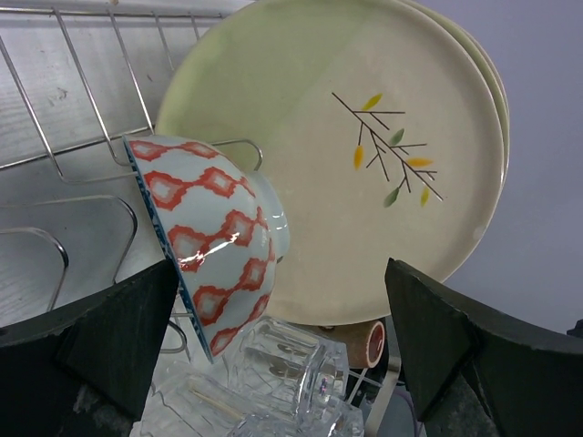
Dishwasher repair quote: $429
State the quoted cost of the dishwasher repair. The dishwasher repair was quoted at $429.
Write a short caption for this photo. Clean dishes in a wire rack
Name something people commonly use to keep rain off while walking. an umbrella
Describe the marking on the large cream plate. a branch with yellow, orange and green leaves
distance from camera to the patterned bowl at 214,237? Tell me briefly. Depth: 13.0 centimeters.
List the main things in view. plates, bowl, clear glasses, wire rack, gripper fingers
